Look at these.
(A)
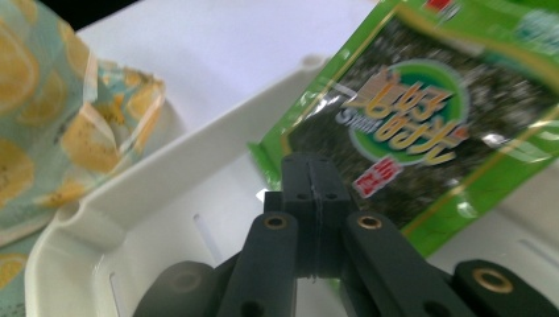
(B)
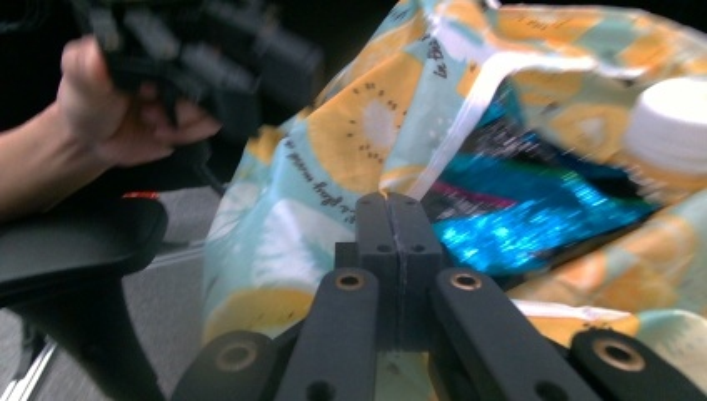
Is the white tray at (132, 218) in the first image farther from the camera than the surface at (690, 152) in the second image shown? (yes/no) Yes.
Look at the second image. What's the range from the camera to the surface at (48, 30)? 0.948 meters.
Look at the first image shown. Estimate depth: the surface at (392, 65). 0.134 meters.
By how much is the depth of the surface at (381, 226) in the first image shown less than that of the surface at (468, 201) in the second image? 0.044 meters.
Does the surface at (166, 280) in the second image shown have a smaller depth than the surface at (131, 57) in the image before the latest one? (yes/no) No.
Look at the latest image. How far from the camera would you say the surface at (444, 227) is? 0.102 meters.
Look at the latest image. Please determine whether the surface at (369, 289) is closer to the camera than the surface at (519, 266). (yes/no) Yes.
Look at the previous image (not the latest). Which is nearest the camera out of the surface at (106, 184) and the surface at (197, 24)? The surface at (106, 184).
